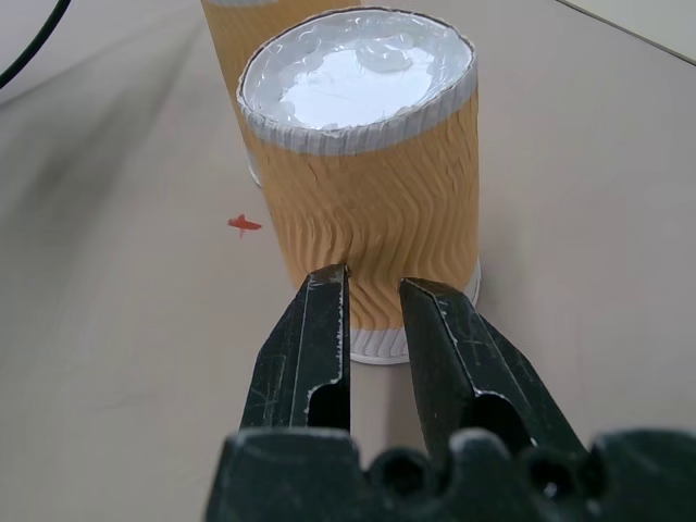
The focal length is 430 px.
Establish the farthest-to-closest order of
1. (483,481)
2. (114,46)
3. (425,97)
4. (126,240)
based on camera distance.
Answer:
(114,46) > (126,240) > (425,97) > (483,481)

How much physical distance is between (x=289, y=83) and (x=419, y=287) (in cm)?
6.2

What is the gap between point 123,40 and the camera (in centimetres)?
35.8

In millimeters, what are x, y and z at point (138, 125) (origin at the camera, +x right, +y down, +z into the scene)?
(-133, -88, 281)

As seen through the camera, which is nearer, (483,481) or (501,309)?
(483,481)

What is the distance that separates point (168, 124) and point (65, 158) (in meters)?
0.067

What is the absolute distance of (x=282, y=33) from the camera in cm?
12.3

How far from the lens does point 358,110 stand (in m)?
0.100

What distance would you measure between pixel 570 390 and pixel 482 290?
0.150 feet

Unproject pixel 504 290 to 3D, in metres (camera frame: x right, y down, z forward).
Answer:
(0.063, 0.012, 0.166)

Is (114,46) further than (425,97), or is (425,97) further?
(114,46)

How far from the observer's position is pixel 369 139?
96mm

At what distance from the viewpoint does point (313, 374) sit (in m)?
0.063

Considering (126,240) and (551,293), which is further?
(126,240)

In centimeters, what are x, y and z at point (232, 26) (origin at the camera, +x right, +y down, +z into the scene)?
(-3.8, -8.1, 14.9)

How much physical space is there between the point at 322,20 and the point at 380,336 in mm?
95

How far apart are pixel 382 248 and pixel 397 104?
0.034 meters

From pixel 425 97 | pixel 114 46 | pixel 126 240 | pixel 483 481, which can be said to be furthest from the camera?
pixel 114 46

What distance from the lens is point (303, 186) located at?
0.341ft

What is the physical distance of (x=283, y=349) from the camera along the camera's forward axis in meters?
0.069

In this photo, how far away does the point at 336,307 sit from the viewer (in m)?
0.079

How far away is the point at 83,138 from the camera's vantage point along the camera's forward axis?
11.02 inches

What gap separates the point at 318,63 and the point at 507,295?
0.356 feet
